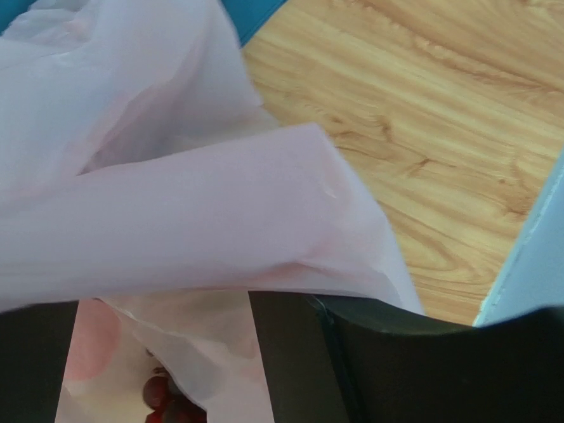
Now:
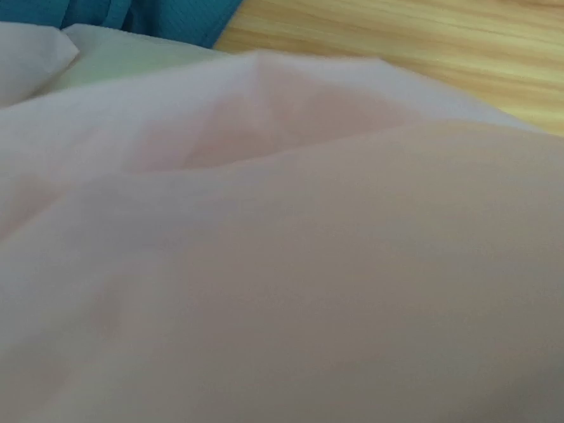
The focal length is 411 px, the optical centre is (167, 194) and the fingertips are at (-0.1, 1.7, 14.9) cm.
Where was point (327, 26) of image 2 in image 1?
[319, 49]
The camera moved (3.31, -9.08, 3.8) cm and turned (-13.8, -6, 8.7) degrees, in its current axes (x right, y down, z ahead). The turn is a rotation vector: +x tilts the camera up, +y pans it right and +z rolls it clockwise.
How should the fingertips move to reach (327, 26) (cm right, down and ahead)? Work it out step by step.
Match in image 1: (319, 49)
Lens distortion: small
With the camera's turn undone = (319, 49) rotated by (13.8, 6, -8.7) degrees = (358, -116)
Disparity in y = -116 - 26 = -142 px
Pixels from centre = -116 - 194 = -310 px
Depth = (focal length * move down - pixels from centre * move ahead) / disparity = (411 * (-9.08) - (-310) * 3.8) / (-142) = (-3731.88 - (-1178)) / (-142) = -2553.88 / (-142) = 18.0 cm
Right of the camera: about 7.1 cm
Down from the camera: about -7.5 cm
Offset = (right, down, depth) - fingertips = (7.1, -7.5, 18.0) - (-0.1, 1.7, 14.9) = (7.2, -9.2, 3.1) cm
Between the fingers? no
